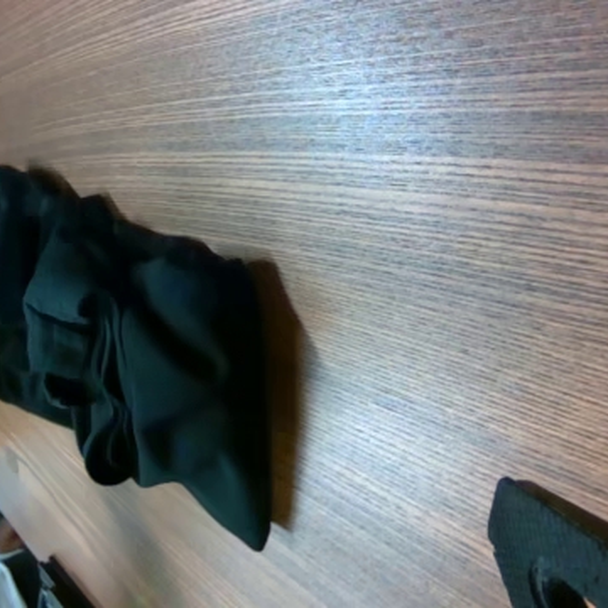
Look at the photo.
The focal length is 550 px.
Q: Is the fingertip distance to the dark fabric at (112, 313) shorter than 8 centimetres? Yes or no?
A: No.
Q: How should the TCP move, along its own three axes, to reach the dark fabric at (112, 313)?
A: 6.3 centimetres left, 4.5 centimetres down, 16.9 centimetres forward.
